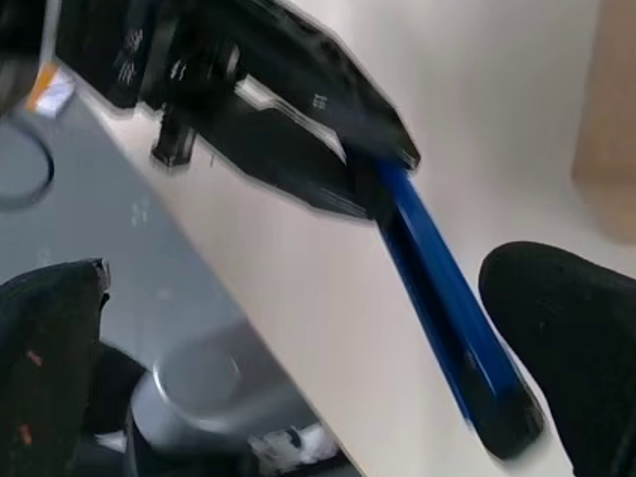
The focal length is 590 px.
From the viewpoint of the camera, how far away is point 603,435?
0.245 ft

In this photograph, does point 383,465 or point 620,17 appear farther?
point 383,465

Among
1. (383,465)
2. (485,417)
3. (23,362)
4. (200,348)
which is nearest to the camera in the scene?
(23,362)

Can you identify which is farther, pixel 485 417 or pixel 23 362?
pixel 485 417

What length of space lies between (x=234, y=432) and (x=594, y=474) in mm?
364

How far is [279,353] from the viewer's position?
23.6cm

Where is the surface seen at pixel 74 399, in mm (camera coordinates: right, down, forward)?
(-33, 22, 79)

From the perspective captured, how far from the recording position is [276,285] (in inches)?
9.64

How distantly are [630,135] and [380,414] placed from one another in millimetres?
124

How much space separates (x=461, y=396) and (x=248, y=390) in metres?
0.326

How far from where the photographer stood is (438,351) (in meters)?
0.119

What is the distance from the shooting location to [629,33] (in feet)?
0.417

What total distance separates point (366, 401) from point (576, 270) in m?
0.137

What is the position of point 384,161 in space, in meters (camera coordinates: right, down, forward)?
(0.016, -0.019, 0.148)

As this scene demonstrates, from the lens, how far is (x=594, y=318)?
0.076 metres

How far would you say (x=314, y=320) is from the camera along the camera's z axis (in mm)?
230

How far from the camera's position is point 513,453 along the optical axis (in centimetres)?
10.1

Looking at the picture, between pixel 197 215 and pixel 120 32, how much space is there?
142 millimetres

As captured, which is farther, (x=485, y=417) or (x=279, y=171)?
(x=279, y=171)

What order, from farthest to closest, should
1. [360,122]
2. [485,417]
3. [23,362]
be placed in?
[360,122] → [485,417] → [23,362]

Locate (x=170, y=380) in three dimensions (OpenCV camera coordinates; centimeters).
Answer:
(-10.6, 10.1, 42.0)

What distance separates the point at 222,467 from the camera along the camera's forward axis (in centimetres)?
40.0

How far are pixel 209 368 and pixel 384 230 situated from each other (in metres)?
0.308
